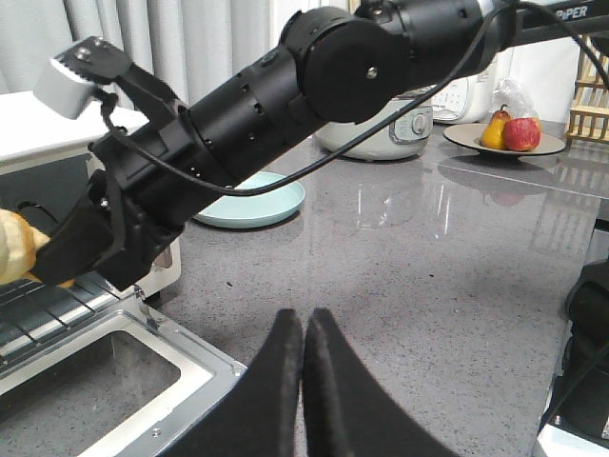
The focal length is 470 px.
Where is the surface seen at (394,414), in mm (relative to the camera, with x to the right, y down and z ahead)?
(13, 31, 71)

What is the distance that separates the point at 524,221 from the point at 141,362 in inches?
21.98

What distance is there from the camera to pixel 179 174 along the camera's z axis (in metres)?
0.251

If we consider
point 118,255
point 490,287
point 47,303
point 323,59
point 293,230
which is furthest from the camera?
point 293,230

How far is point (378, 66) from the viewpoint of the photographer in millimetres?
248

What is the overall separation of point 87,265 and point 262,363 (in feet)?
0.765

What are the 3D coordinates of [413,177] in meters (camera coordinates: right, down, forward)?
(0.196, -0.058, 0.849)

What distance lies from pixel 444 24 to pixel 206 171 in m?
0.152

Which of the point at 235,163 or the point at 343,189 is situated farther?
the point at 343,189

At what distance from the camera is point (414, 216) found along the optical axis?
70.6cm

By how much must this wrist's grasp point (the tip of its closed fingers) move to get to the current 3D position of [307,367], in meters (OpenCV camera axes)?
(0.001, -0.003, -0.025)

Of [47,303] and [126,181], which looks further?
[47,303]

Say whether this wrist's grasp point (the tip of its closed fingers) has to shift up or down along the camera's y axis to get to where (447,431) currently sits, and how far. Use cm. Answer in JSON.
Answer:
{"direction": "down", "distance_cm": 13.8}

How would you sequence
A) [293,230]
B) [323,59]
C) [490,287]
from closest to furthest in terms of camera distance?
[323,59]
[490,287]
[293,230]

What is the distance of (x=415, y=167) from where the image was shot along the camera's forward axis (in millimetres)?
900

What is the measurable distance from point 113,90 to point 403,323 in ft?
1.170

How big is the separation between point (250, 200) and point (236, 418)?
683mm

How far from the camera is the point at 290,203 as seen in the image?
2.383 feet

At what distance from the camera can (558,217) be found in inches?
27.73

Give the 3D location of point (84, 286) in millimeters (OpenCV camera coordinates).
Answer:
(-208, 72, 445)

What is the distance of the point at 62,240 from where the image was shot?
273 millimetres

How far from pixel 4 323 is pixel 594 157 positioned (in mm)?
1016

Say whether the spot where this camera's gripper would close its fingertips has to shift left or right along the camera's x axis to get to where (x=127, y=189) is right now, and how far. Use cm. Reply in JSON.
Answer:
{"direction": "left", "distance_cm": 9.7}

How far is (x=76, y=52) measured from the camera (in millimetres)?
230

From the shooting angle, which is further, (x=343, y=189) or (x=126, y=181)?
(x=343, y=189)

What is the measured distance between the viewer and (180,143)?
25.5cm

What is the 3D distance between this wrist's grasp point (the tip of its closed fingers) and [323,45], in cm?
16.7
